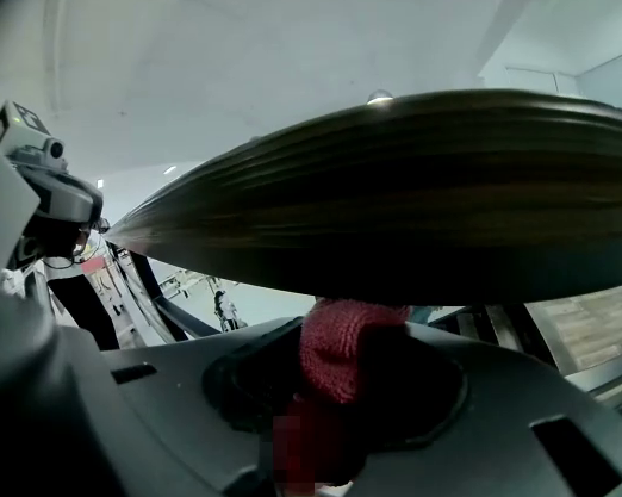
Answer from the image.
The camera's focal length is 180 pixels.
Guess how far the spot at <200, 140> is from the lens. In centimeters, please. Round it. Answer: Depth: 397 cm.
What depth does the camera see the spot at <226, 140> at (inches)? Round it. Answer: I'd say 181 in.
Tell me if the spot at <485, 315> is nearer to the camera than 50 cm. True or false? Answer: False
